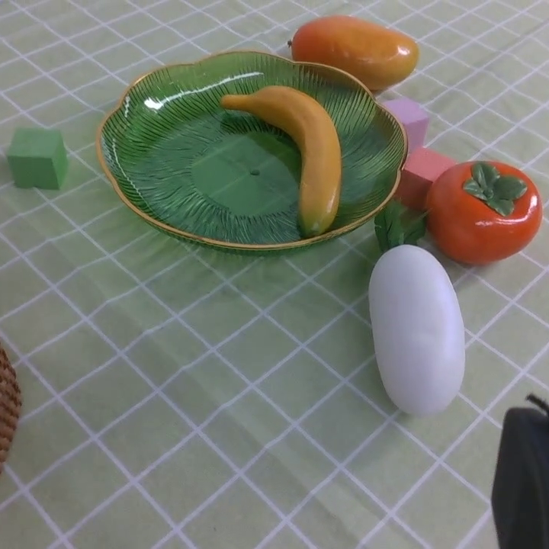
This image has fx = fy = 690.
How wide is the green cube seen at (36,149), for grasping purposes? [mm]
approx. 48 mm
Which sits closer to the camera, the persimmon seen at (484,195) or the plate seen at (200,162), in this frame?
the persimmon
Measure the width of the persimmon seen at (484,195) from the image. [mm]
approx. 81 mm
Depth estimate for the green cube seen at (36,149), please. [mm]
approx. 562 mm
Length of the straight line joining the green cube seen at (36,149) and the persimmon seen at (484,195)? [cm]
approx. 35.4 cm
